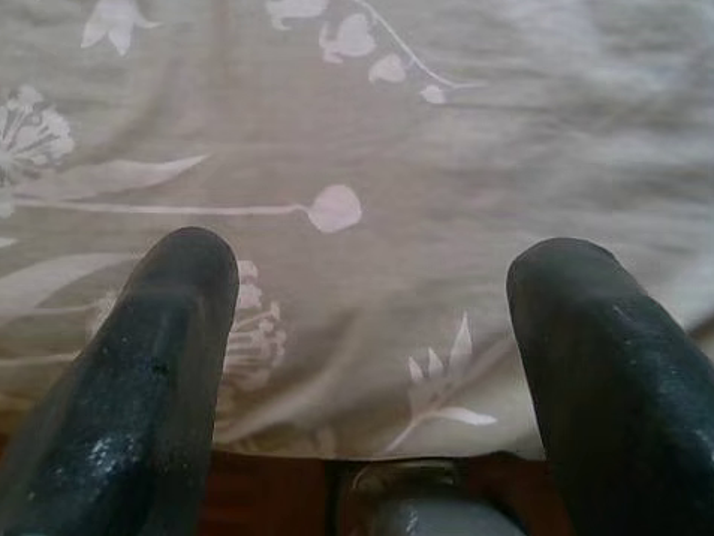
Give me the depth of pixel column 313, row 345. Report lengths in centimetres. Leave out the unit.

26.6

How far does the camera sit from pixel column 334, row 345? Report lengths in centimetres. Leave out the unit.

26.6

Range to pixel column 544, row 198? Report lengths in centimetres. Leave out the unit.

26.5

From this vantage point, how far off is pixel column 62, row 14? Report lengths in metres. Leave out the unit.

0.261

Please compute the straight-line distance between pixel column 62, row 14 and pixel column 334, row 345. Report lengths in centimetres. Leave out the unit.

19.2

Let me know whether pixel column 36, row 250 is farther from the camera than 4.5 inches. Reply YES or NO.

YES

